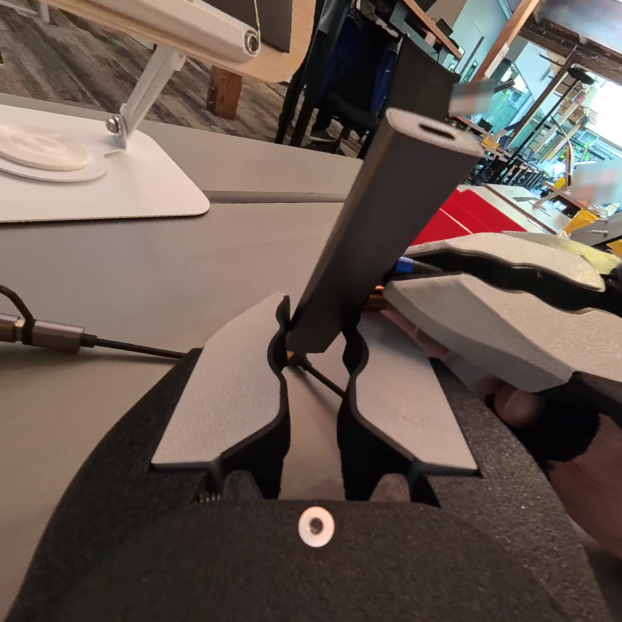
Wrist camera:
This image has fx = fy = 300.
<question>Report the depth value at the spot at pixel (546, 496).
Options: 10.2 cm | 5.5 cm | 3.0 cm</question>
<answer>5.5 cm</answer>
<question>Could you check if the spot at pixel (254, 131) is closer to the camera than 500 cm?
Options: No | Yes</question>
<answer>Yes</answer>
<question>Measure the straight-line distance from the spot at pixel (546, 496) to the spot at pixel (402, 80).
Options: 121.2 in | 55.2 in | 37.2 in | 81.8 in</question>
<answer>55.2 in</answer>
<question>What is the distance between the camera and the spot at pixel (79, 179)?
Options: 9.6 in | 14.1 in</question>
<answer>9.6 in</answer>
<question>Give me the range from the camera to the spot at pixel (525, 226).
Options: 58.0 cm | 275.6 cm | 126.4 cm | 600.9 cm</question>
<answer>126.4 cm</answer>
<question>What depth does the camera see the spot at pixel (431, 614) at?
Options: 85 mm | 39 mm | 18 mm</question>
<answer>39 mm</answer>
